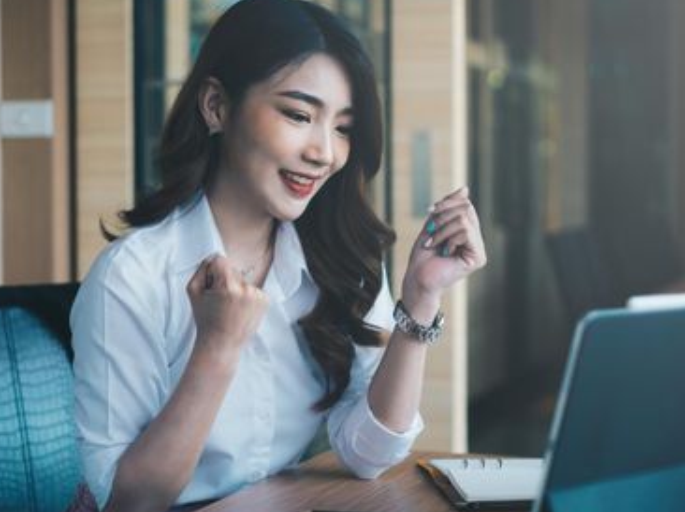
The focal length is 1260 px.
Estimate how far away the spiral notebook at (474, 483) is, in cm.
148.6
